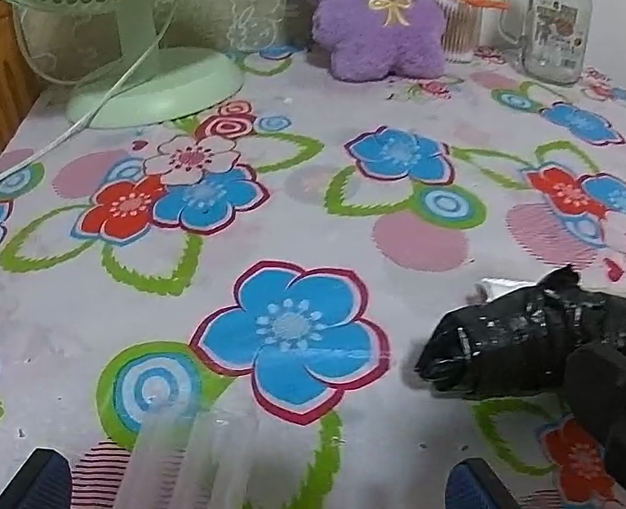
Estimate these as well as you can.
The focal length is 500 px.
- distance from camera to the spot at pixel column 493, row 490 (inches): 3.7
- the spot at pixel column 220, row 119 observed depth (inches): 15.9
- estimated 3D distance, the spot at pixel column 101, row 297 to the spot at pixel column 577, row 149 (inches): 15.0
- distance from camera to the spot at pixel column 101, row 297 (inches): 9.5
